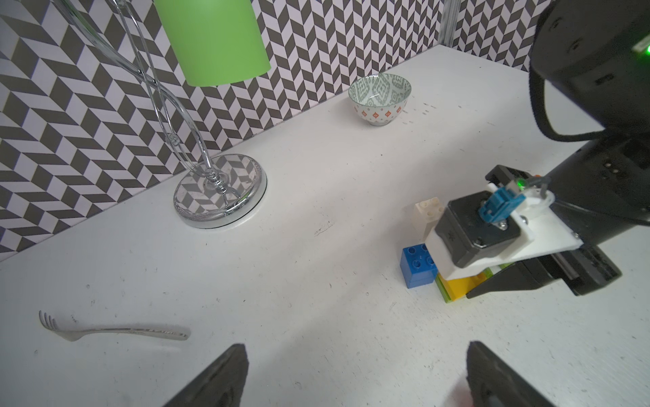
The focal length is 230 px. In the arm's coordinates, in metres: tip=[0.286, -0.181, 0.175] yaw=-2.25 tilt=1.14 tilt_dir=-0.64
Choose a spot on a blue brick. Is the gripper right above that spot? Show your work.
Blue brick: pixel (418, 267)
Spot straight below the gripper: (358, 381)
Offset right in the image ≈ 0.069 m
Offset up in the image ≈ 0.089 m
Image right, in the arm's axes = (cos(yaw), sin(yaw)) = (cos(-2.25), sin(-2.25)) = (-0.628, -0.778)
Image up, in the arm's axes = (-sin(yaw), cos(yaw)) = (0.778, -0.628)
Move = offset right · image right + offset up · image up = 0.069 · (-0.628, -0.778) + 0.089 · (0.778, -0.628) = (0.026, -0.110) m
Goal = tip + move = (0.286, -0.181) + (0.026, -0.110) = (0.312, -0.291) m
Distance to move = √(0.026² + (-0.110)²) = 0.113 m
Lined up (within 0.02 m)? 0.113 ≥ 0.02, so no
